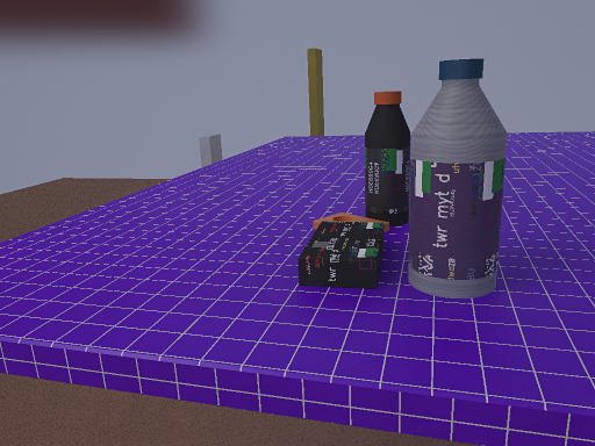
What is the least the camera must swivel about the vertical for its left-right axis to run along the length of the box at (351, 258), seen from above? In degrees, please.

77

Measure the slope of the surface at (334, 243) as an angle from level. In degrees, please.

0

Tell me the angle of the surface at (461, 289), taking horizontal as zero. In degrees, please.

90

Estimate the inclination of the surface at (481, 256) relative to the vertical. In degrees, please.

0

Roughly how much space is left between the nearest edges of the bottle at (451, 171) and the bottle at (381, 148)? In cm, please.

12.6

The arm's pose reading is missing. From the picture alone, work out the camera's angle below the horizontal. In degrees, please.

16

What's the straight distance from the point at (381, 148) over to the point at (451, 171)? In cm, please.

19.3

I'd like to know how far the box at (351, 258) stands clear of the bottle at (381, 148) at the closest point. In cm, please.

6.8

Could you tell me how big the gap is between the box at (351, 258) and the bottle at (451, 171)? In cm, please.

2.4

